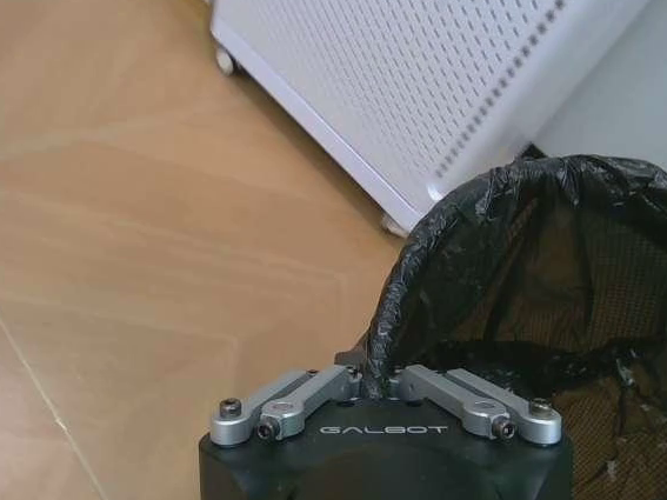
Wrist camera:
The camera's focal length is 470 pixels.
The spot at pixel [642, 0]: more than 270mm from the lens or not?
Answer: yes
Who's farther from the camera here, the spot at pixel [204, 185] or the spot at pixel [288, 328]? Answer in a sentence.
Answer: Depth comparison of the spot at pixel [204, 185] and the spot at pixel [288, 328]: the farther is the spot at pixel [204, 185].
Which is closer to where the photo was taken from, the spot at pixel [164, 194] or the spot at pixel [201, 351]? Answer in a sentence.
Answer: Between the spot at pixel [164, 194] and the spot at pixel [201, 351], the lens is nearest to the spot at pixel [201, 351].
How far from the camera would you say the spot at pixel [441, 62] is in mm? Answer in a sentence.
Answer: The distance from the camera to the spot at pixel [441, 62] is 577mm.
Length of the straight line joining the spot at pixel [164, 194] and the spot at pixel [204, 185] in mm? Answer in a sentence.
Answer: Between the spot at pixel [164, 194] and the spot at pixel [204, 185], the distance is 65mm.
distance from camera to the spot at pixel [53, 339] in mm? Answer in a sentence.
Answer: The spot at pixel [53, 339] is at a depth of 510mm.
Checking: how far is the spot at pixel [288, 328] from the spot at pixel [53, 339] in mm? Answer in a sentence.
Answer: The estimated distance from the spot at pixel [53, 339] to the spot at pixel [288, 328] is 271mm.
